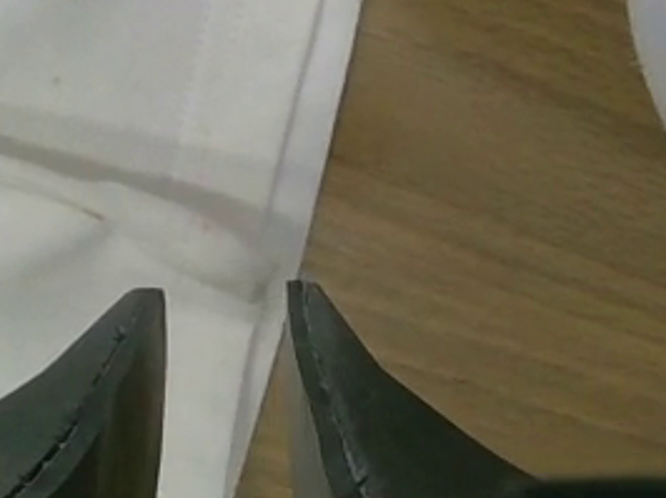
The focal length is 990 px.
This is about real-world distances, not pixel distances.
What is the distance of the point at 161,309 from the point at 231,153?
0.213ft

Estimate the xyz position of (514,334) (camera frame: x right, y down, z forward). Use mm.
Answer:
(39, 18, 222)

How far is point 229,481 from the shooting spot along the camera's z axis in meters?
0.231

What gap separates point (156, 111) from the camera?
199mm

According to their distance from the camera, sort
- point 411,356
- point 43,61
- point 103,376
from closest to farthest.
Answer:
point 103,376 < point 43,61 < point 411,356

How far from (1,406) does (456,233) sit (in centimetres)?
13.2

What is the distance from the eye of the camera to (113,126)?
0.653 ft

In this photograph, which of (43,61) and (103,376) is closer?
(103,376)

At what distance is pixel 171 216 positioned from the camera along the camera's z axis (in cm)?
20.7

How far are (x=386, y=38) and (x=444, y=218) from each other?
4.0cm

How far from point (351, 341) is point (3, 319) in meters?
0.118

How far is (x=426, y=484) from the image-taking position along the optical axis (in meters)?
0.078

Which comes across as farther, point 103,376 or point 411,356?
point 411,356

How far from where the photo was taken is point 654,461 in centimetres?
23.6

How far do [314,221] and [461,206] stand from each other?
3.1 centimetres

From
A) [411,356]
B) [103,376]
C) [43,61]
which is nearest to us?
[103,376]

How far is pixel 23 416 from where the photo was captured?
93mm

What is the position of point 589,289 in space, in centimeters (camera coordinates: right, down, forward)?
(5.5, 0.8, 21.9)

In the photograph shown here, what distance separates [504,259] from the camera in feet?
0.708

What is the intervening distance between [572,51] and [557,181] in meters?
0.027

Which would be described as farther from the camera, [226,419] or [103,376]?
[226,419]

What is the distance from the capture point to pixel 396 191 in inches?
8.20

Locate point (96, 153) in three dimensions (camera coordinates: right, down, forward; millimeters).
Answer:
(-49, -20, 201)
